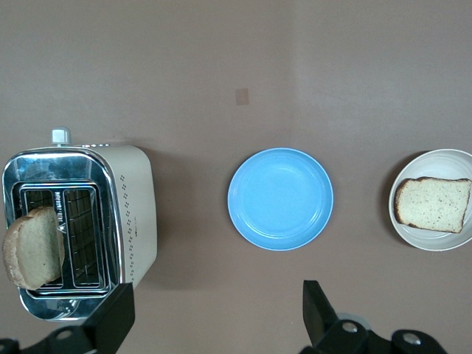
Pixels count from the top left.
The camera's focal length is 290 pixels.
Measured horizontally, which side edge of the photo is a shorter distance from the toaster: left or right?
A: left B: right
A
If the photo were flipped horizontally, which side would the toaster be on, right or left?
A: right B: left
A
